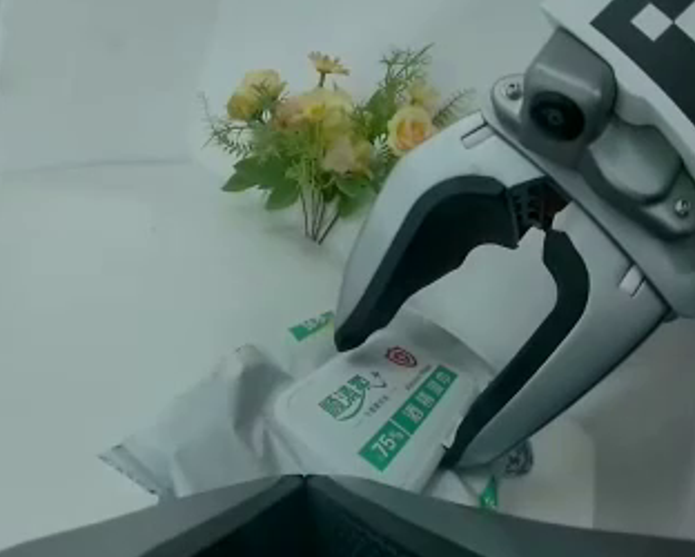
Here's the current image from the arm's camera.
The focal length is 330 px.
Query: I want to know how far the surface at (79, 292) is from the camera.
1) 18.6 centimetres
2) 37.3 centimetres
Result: 1) 18.6 centimetres
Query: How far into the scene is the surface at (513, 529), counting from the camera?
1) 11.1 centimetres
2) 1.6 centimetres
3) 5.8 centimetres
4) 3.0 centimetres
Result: 3) 5.8 centimetres
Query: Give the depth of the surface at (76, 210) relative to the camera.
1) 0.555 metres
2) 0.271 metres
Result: 2) 0.271 metres
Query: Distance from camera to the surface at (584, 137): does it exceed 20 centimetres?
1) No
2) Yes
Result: 1) No
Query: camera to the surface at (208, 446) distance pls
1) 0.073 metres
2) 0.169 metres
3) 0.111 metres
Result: 3) 0.111 metres
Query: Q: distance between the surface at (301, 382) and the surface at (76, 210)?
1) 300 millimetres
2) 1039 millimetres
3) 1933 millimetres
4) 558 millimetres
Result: 1) 300 millimetres
